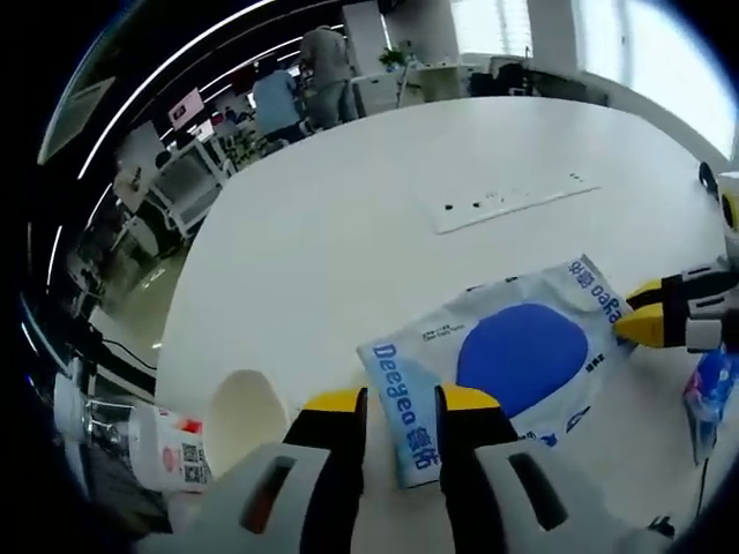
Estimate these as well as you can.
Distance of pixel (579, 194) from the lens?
256mm
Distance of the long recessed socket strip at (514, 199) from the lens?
268mm
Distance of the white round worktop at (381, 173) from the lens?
362mm
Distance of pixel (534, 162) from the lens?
317mm
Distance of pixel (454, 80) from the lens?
2003mm
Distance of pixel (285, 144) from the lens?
1683mm
